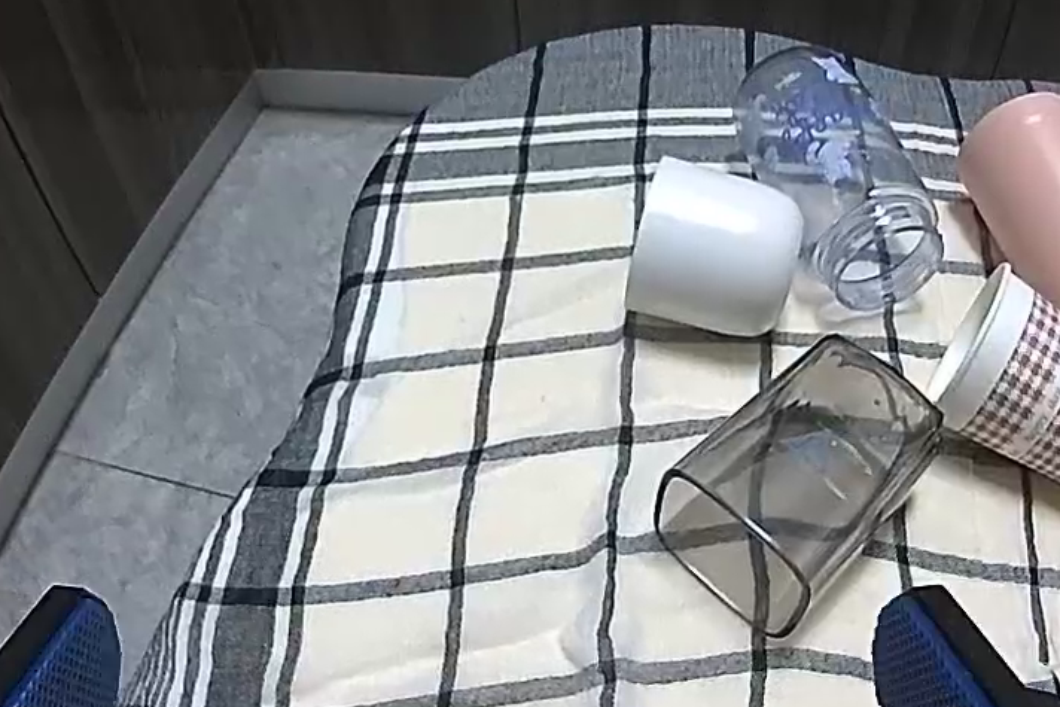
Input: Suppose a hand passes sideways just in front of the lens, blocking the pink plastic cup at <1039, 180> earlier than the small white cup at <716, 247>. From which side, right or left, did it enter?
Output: Right.
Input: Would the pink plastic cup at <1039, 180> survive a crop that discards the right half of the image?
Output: No.
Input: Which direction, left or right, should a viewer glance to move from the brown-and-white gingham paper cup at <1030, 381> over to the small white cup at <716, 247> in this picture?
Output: Left.
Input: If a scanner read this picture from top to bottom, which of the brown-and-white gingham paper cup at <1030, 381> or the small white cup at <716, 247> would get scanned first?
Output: The small white cup.
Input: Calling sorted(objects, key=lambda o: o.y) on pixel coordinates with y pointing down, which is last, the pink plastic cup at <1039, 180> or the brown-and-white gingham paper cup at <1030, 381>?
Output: The brown-and-white gingham paper cup.
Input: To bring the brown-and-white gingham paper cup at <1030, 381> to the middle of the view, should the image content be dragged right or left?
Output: Left.
